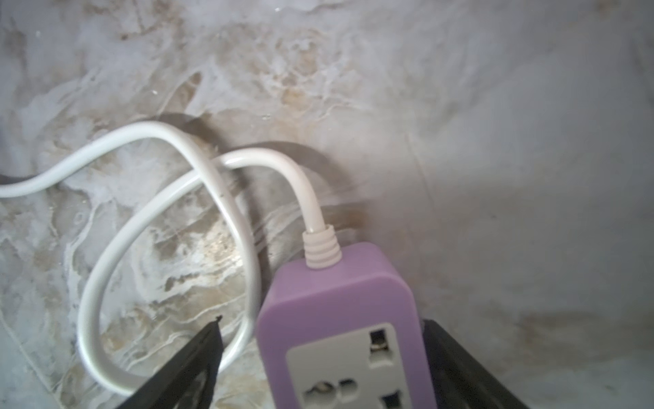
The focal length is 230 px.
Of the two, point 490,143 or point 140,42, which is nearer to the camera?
point 490,143

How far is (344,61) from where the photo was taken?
90 millimetres

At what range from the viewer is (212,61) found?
0.10 m

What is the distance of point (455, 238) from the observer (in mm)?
91

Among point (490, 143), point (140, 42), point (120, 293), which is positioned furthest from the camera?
point (120, 293)

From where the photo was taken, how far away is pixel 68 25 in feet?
0.38

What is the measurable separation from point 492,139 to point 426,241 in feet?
0.14

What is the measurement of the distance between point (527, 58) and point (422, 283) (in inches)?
3.30

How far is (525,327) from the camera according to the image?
9.0 cm

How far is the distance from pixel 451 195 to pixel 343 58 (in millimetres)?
65

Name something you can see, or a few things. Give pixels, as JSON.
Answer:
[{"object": "cord", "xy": [307, 198]}]

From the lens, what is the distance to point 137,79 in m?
0.11

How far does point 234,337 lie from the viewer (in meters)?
0.12

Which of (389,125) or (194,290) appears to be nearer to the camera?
(389,125)

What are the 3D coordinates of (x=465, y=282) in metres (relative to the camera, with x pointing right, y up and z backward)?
(0.058, -0.030, -0.092)

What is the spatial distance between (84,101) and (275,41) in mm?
108

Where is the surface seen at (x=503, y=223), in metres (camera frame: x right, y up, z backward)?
(0.069, -0.007, -0.086)

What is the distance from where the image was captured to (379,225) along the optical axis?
9.6 cm
